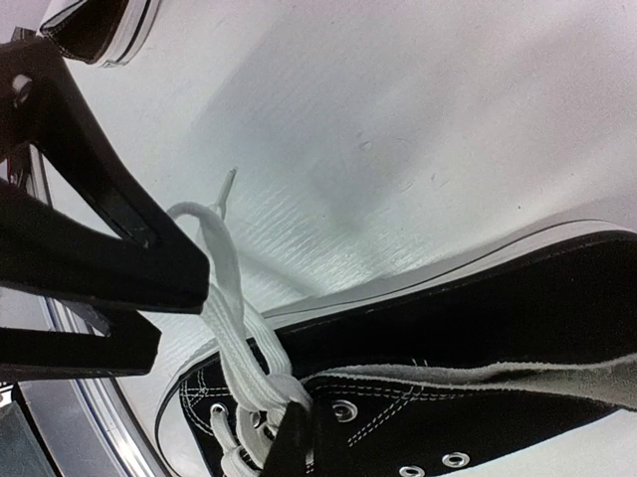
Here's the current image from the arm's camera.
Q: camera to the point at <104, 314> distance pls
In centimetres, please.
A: 8.7 centimetres
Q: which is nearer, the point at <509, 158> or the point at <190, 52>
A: the point at <509, 158>
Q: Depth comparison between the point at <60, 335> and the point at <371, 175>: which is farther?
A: the point at <371, 175>
